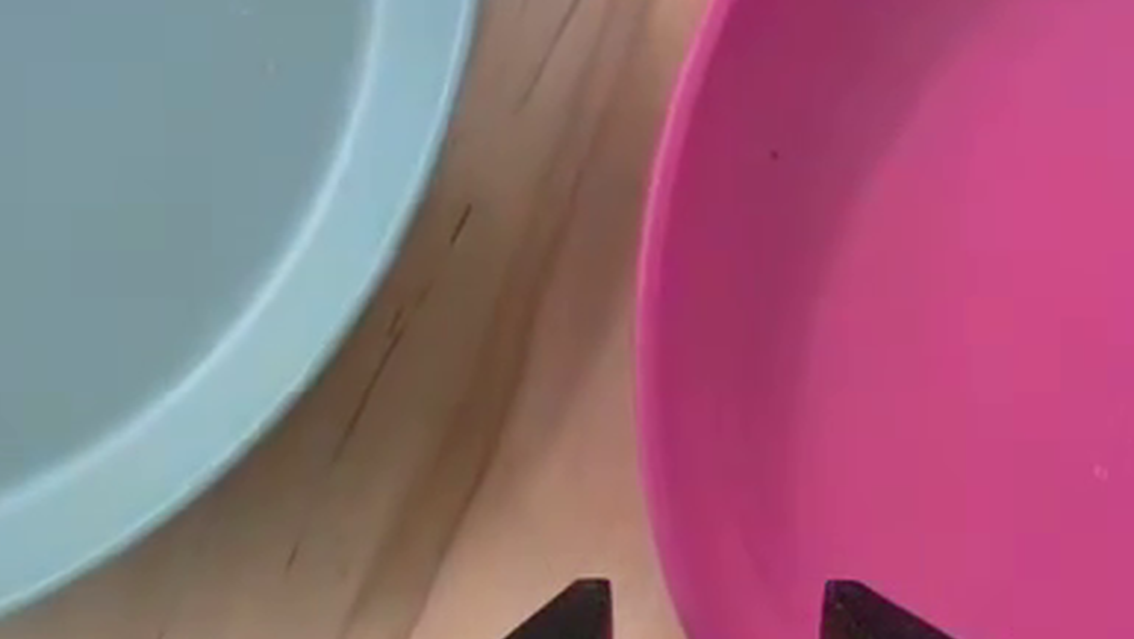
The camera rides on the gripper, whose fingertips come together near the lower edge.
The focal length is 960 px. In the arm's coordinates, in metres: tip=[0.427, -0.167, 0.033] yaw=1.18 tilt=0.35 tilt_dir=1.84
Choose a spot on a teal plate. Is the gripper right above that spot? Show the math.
Teal plate: pixel (69, 131)
Where the gripper would land: (674, 579)
Gap right in the picture ≈ -0.074 m
Gap up in the picture ≈ 0.058 m
Picture right, in the arm's axes = (cos(yaw), sin(yaw)) = (cos(1.18), sin(1.18)) = (0.381, 0.925)
Picture up, in the arm's axes = (-sin(yaw), cos(yaw)) = (-0.925, 0.381)
Move = gap right × picture right + gap up × picture up = -0.074 × (0.381, 0.925) + 0.058 × (-0.925, 0.381) = (-0.082, -0.046) m
New position = tip + move = (0.427, -0.167) + (-0.082, -0.046) = (0.345, -0.213) m
Length of the move = √((-0.082)² + (-0.046)²) = 0.094 m
Lined up (within 0.02 m)? 0.094 ≥ 0.02, so no
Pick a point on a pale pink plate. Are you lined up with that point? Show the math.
Pale pink plate: pixel (1111, 334)
Where the gripper would land: (674, 579)
Gap right in the picture ≈ 0.084 m
Gap up in the picture ≈ 0.032 m
Picture right, in the arm's axes = (cos(yaw), sin(yaw)) = (cos(1.18), sin(1.18)) = (0.381, 0.925)
Picture up, in the arm's axes = (-sin(yaw), cos(yaw)) = (-0.925, 0.381)
Move = gap right × picture right + gap up × picture up = 0.084 × (0.381, 0.925) + 0.032 × (-0.925, 0.381) = (0.002, 0.090) m
New position = tip + move = (0.427, -0.167) + (0.002, 0.090) = (0.429, -0.077) m
Length of the move = √(0.002² + 0.090²) = 0.090 m
Lined up (within 0.02 m)? 0.090 ≥ 0.02, so no
